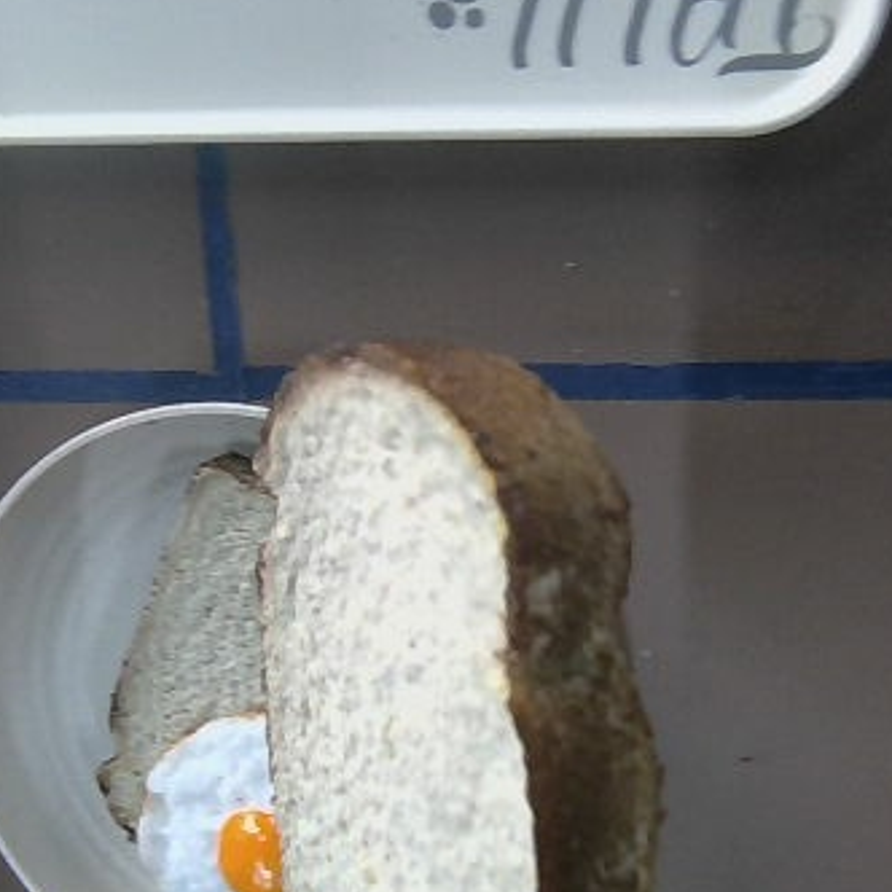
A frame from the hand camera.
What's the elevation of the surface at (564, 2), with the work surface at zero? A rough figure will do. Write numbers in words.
Zero millimetres

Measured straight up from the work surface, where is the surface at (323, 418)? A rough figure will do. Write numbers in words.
One hundred seventy-one millimetres

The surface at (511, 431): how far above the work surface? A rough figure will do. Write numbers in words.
One hundred eighty-eight millimetres

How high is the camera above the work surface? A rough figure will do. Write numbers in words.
Three hundred forty-three millimetres

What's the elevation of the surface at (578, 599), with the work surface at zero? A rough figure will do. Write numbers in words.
One hundred ninety-seven millimetres

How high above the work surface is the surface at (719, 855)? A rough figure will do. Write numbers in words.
Zero millimetres

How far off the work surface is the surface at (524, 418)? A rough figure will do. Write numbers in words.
One hundred eighty-three millimetres

